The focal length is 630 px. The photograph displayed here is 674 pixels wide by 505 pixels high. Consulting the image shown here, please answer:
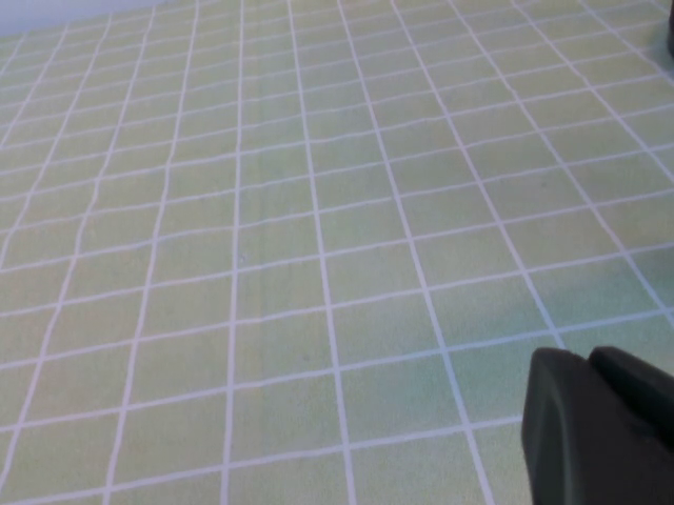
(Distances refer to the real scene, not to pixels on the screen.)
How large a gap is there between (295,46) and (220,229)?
239mm

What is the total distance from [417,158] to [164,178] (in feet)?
0.544

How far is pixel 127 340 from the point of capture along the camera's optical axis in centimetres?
31.5

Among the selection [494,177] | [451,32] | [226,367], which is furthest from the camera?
[451,32]

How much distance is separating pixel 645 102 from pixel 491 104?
92mm

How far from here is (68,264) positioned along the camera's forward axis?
0.369 meters

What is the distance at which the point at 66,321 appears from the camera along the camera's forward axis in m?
0.333

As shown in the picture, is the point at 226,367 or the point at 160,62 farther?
the point at 160,62

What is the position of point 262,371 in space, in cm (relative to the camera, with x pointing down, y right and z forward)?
(5.0, -3.2, 28.6)

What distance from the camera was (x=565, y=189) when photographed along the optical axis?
0.346 metres

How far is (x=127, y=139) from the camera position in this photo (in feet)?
1.533

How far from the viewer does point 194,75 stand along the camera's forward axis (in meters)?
0.531

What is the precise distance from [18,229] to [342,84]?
0.246 metres

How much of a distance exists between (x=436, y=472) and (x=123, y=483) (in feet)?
0.405

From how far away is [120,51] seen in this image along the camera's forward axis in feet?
1.956

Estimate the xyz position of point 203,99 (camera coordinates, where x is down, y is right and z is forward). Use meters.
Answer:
(-0.126, -0.101, 0.496)

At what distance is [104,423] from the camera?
0.916 ft

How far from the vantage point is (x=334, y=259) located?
1.098 ft

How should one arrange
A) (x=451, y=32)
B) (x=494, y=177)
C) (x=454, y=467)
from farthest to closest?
(x=451, y=32), (x=494, y=177), (x=454, y=467)

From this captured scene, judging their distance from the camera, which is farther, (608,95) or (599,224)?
(608,95)

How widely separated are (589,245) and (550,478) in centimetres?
26.4

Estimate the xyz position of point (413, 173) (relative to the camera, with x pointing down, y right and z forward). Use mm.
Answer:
(-53, 48, 381)
